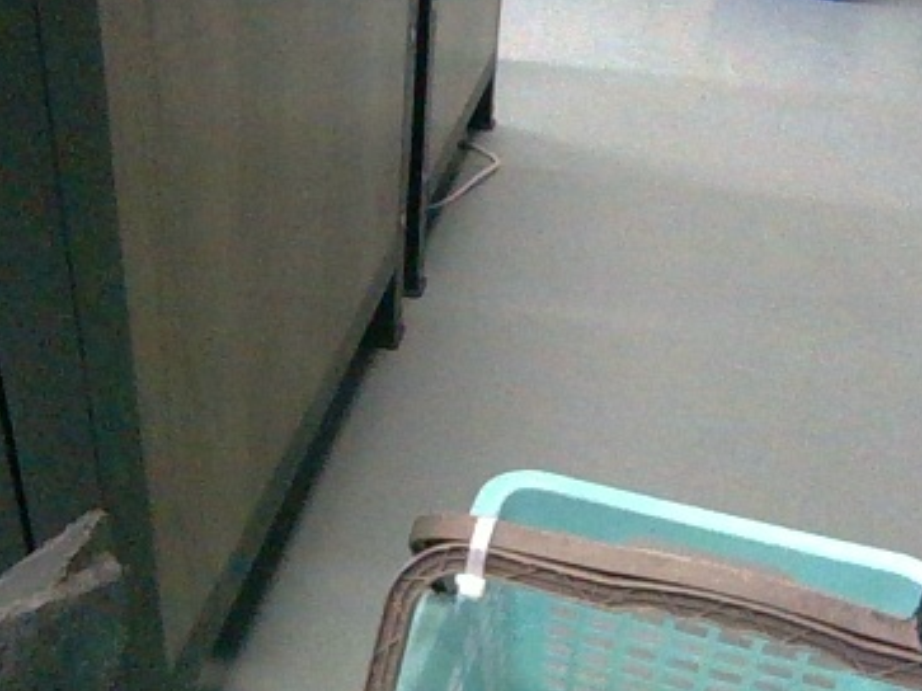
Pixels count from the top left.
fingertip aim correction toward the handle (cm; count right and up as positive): (16.2, -23.7)
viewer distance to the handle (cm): 40.3
